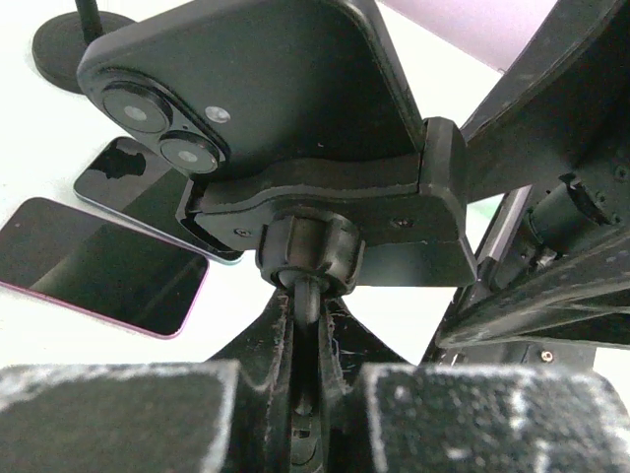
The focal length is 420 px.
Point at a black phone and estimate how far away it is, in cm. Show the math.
Location: (244, 84)
Endpoints: (95, 105), (400, 64)
Apparent size = sqrt((400 - 95)^2 + (105 - 64)^2) = 308 px
Physical size ≈ 6.5 cm
Distance = focal length * physical size / apparent size = 420 * 6.5 / 308 = 8.9 cm
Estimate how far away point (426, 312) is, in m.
0.355
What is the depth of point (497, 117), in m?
0.133
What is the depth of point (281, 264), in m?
0.102
